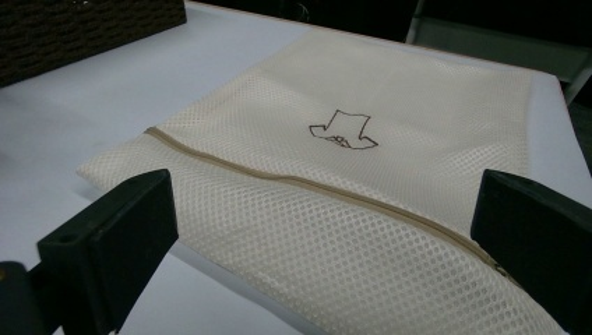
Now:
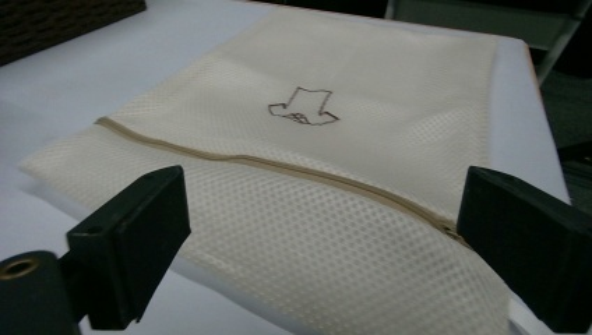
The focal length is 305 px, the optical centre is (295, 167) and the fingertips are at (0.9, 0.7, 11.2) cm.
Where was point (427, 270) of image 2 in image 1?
[481, 305]
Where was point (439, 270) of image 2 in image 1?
[491, 306]
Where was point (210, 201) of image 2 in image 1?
[264, 220]
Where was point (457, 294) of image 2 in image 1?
[510, 332]
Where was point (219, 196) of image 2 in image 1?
[274, 215]
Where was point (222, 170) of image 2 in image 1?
[275, 190]
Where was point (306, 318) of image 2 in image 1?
out of view
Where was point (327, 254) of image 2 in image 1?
[370, 276]
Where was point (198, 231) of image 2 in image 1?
[253, 248]
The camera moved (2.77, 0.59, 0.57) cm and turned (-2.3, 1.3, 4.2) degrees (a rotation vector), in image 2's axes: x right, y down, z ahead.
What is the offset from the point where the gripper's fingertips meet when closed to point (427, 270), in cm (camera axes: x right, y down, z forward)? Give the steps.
Match in image 1: (481, 305)
Lens distortion: small
With the camera's turn undone = (481, 305) rotated by (2.3, -1.3, -4.2) degrees = (478, 276)
Shift in x = 478 − 427 = 51 px
Pixels from centre = 478 − 295 = 183 px
Depth = (focal length × move right − pixels from centre × move ahead) / shift = (305 × 2.77 − 183 × 0.57) / 51 = (844.85 − 104.31) / 51 = 740.54 / 51 = 14.5 cm
Right of the camera = (x − centre x) × depth / focal length = (427 − 295) × 14.5 / 305 = 6.3 cm
Down from the camera = (y − centre y) × depth / focal length = (270 − 167) × 14.5 / 305 = 4.9 cm
Offset = (right, down, depth) − fingertips = (6.3, 4.9, 14.5) − (0.9, 0.7, 11.2) = (5.4, 4.2, 3.3) cm
Would the fingertips close on that exact spot? no
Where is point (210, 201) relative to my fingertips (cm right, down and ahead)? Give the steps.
Match in image 1: (264, 220)
Lens distortion: small
With the camera's turn undone = (264, 220) rotated by (2.3, -1.3, -4.2) degrees = (261, 210)
Shift in x = 261 − 210 = 51 px
Pixels from centre = 261 − 295 = -34 px
Depth = (focal length × move right − pixels from centre × move ahead) / shift = (305 × 2.77 − (-34) × 0.57) / 51 = (844.85 − (-19.38)) / 51 = 864.23 / 51 = 16.9 cm
Right of the camera = (x − centre x) × depth / focal length = (210 − 295) × 16.9 / 305 = -4.7 cm
Down from the camera = (y − centre y) × depth / focal length = (201 − 167) × 16.9 / 305 = 1.9 cm
Offset = (right, down, depth) − fingertips = (-4.7, 1.9, 16.9) − (0.9, 0.7, 11.2) = (-5.6, 1.2, 5.7) cm
Would the fingertips close on that exact spot? no
